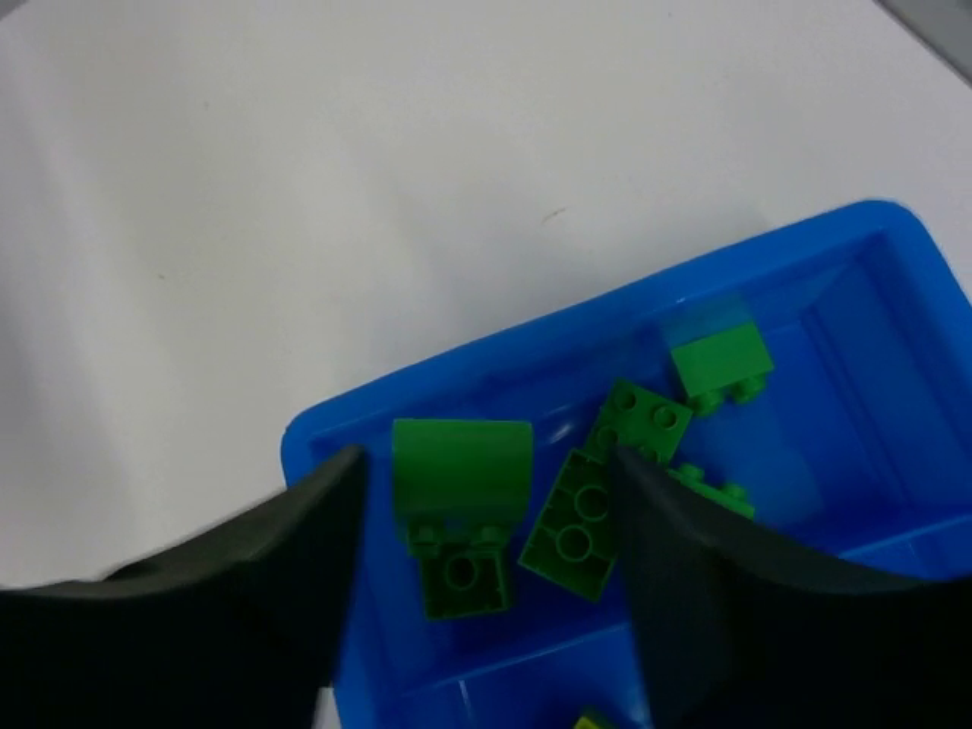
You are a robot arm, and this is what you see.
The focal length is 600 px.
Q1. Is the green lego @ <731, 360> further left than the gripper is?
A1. No.

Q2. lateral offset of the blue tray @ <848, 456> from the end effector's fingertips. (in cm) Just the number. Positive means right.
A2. +13.4

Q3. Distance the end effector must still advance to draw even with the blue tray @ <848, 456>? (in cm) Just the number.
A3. 3.9

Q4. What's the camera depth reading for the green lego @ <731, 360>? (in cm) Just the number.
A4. 21.3

